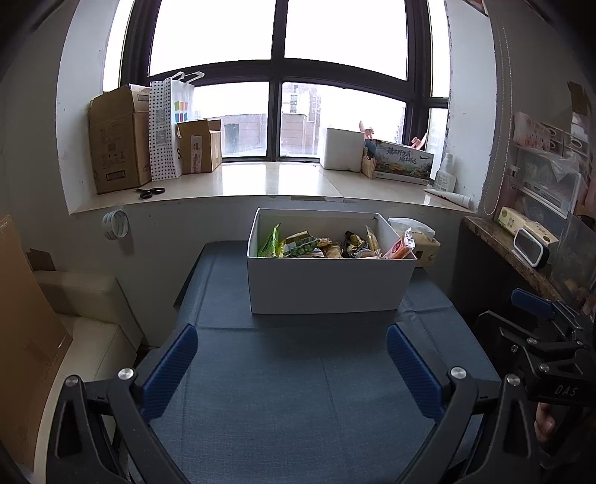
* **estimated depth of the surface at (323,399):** 267 mm.
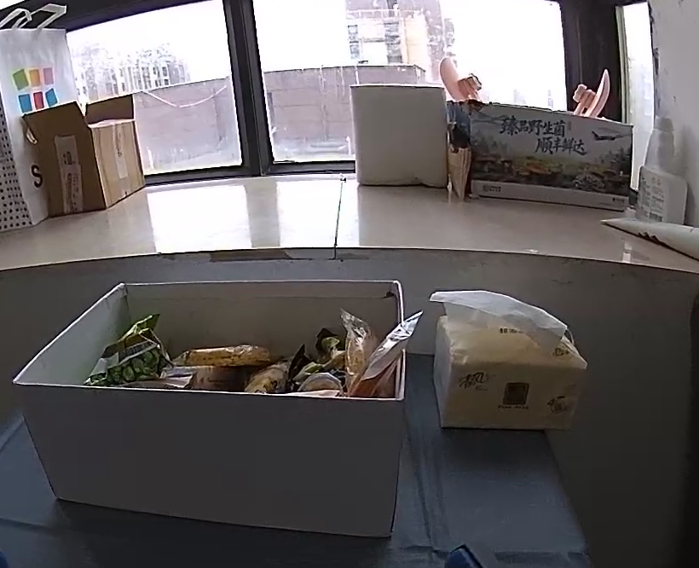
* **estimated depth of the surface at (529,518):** 366 mm.
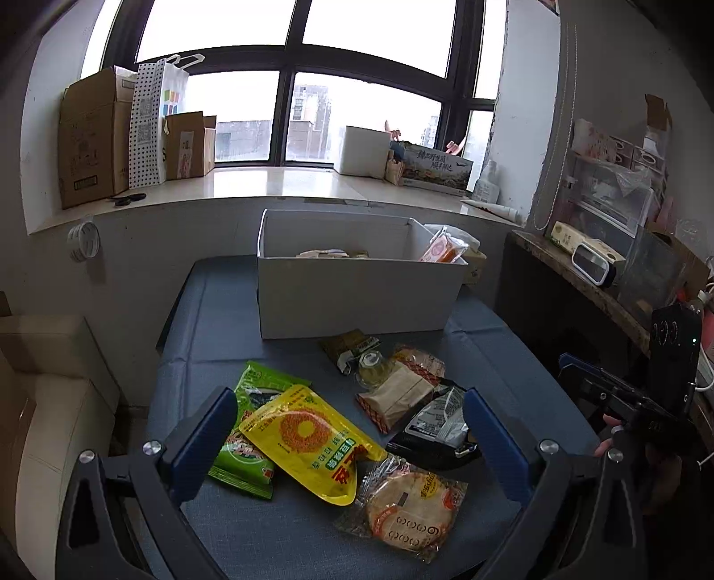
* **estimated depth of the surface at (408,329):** 412 mm.
